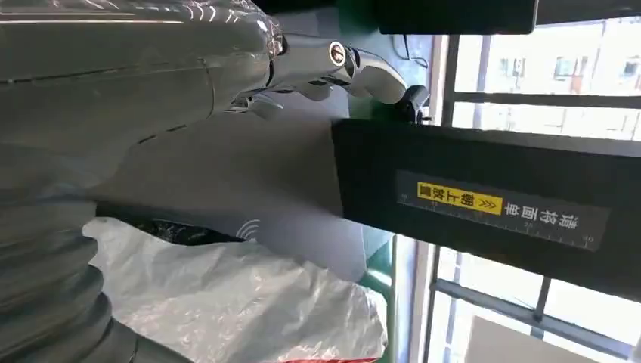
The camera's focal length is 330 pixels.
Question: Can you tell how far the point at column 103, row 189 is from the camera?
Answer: Roughly 12.4cm

